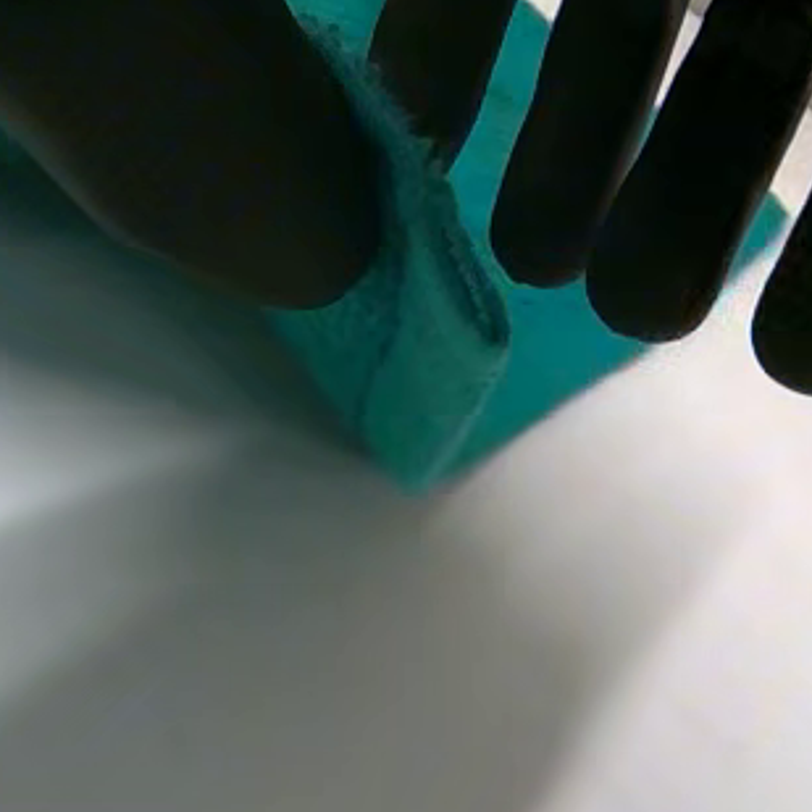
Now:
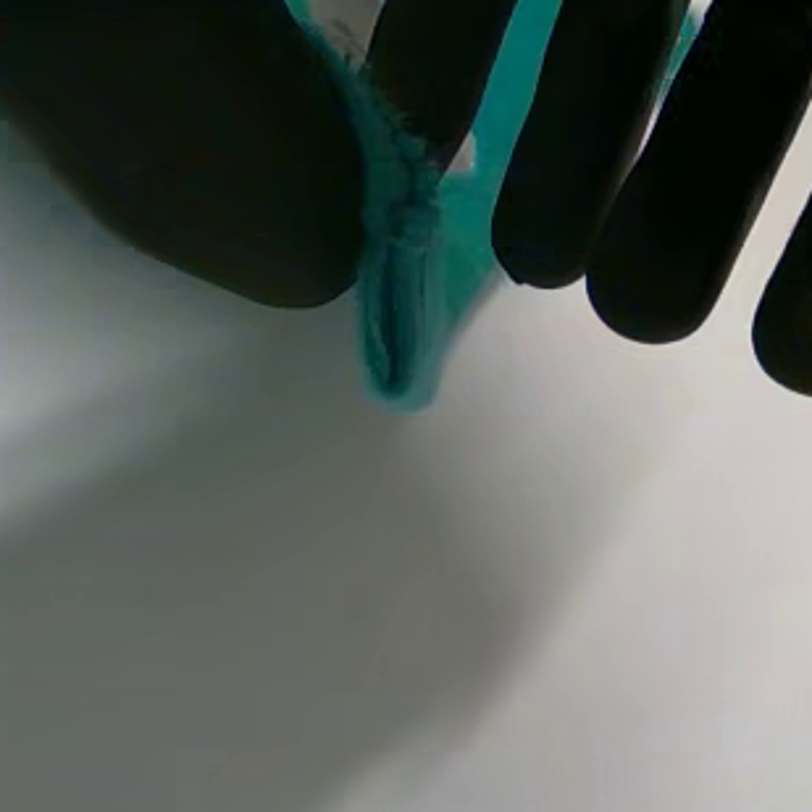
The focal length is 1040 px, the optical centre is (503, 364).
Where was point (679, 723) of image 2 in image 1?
out of view
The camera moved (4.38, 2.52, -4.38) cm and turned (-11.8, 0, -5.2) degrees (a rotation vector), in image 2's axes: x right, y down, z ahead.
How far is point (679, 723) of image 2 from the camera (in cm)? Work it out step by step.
Match in image 1: out of view, so can't triangulate
Depth by eye ≈ 24.7 cm
